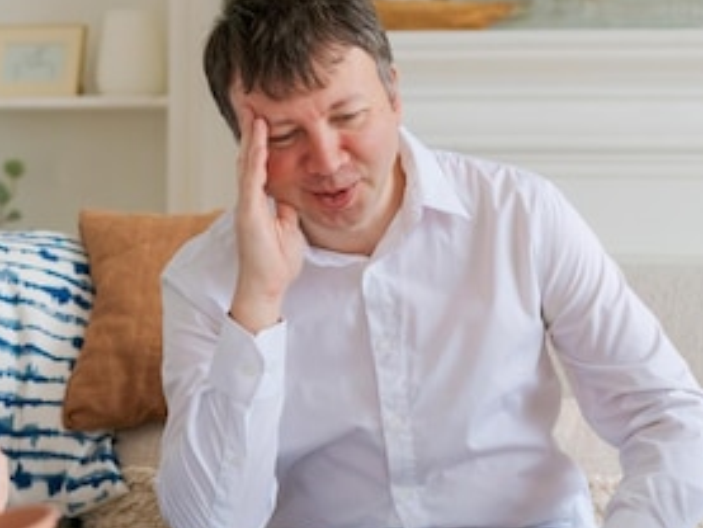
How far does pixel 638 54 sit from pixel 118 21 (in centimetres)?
124

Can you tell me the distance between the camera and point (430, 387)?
2.15m

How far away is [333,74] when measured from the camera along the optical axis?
80.0 inches

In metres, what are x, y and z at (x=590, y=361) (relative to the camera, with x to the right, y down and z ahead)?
(0.27, 0.11, 2.14)

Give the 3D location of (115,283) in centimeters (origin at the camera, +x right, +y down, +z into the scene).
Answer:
(-33, 3, 270)

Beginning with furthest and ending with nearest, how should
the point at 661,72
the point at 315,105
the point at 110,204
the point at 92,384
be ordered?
the point at 110,204 → the point at 661,72 → the point at 92,384 → the point at 315,105

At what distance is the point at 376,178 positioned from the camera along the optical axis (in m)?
2.10

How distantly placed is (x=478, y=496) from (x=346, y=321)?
0.81ft

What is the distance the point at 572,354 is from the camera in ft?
7.05

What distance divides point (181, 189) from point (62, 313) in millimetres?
1555

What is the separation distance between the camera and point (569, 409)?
8.48 feet

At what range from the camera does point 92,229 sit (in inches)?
111

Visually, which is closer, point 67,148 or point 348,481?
point 348,481

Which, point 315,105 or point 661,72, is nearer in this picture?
point 315,105

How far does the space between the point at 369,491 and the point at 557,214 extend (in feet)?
1.24

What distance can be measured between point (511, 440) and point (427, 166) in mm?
324

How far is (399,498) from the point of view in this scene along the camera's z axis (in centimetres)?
213

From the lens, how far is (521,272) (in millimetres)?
2150

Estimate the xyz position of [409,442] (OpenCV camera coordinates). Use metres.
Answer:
(0.07, 0.20, 2.14)

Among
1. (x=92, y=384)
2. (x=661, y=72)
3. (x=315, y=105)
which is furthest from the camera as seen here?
(x=661, y=72)

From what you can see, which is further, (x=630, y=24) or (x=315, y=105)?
(x=630, y=24)

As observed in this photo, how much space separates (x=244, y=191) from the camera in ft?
6.70

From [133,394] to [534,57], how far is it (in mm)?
1466
